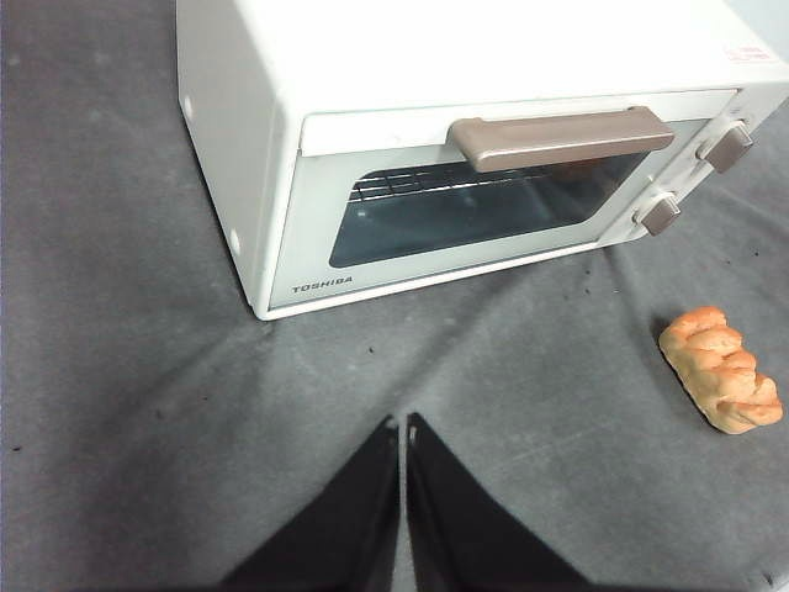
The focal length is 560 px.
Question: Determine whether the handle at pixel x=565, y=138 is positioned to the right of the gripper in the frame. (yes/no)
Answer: yes

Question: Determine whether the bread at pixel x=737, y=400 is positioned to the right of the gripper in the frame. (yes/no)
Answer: yes

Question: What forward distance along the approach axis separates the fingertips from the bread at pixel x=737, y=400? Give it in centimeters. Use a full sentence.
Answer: The forward offset of the bread at pixel x=737, y=400 from the gripper's fingertips along the tool axis is 26.4 cm.

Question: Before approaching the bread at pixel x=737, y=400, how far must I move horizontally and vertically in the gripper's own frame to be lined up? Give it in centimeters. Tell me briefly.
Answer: Go 25.7 cm right and 15.5 cm down.

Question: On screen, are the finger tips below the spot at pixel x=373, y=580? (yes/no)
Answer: No.

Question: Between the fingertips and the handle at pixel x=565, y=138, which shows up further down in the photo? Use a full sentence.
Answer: The fingertips are further down in the photo.

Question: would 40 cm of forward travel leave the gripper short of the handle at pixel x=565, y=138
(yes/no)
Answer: no

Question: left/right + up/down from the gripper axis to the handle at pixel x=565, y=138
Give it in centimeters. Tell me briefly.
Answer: Shift 8.1 cm right and 4.7 cm up.

